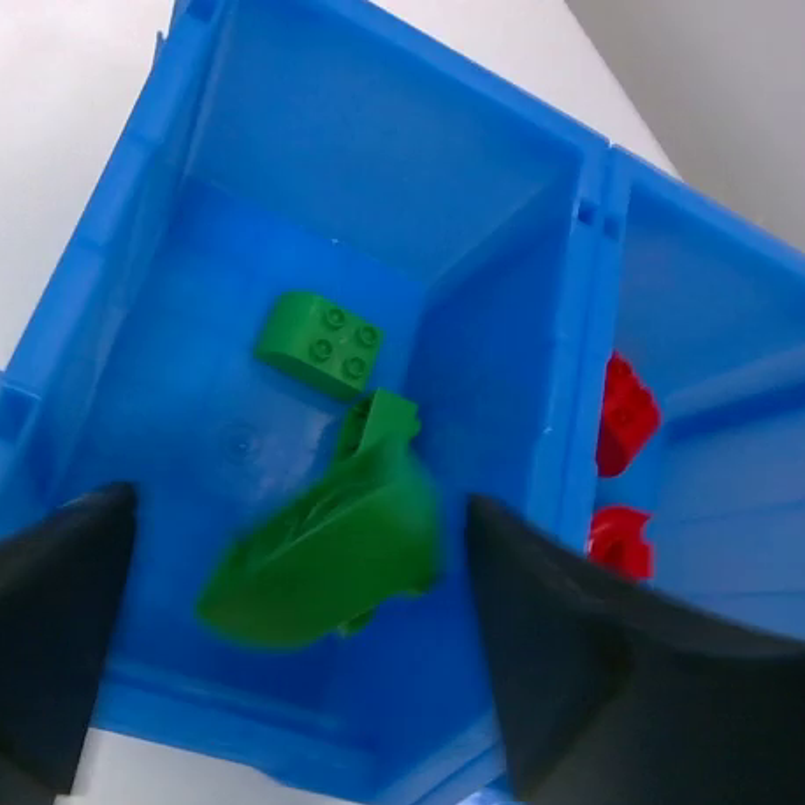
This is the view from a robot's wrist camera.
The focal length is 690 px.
### Is it true that advancing the gripper 40 centimeters would make its fingertips undershoot the blue bin at x=310, y=148? True or false?
false

### To put the green lego at x=313, y=341 at the blue bin at x=310, y=148, which way in the frame must it move? Answer with up or down.
up

